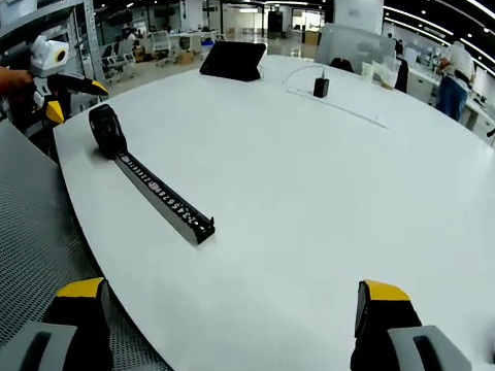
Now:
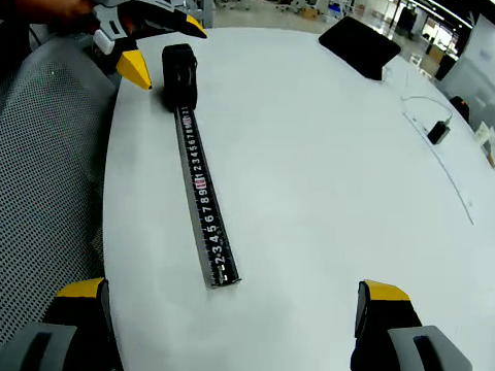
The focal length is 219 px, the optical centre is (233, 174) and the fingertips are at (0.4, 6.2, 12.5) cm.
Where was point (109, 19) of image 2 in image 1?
[42, 85]
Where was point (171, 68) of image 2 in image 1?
[100, 123]
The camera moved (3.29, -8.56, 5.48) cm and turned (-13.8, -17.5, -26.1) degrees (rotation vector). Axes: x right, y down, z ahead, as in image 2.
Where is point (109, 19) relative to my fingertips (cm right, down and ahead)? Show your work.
In image 1: (42, 85)
Lens distortion: too large to triangulate
Depth ~ 15.8 cm
Right of the camera ~ -13.0 cm
Down from the camera ~ -16.3 cm
Offset = (right, down, depth) - fingertips = (-13.0, -16.3, 15.8) - (0.4, 6.2, 12.5) = (-13.4, -22.5, 3.3) cm
Is that point where the fingertips would close? no
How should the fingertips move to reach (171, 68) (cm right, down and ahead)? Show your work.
In image 1: (100, 123)
Lens distortion: too large to triangulate
Depth ~ 26.5 cm
Right of the camera ~ -8.4 cm
Down from the camera ~ -14.5 cm
Offset = (right, down, depth) - fingertips = (-8.4, -14.5, 26.5) - (0.4, 6.2, 12.5) = (-8.8, -20.7, 14.0) cm
Is that point where the fingertips would close? no
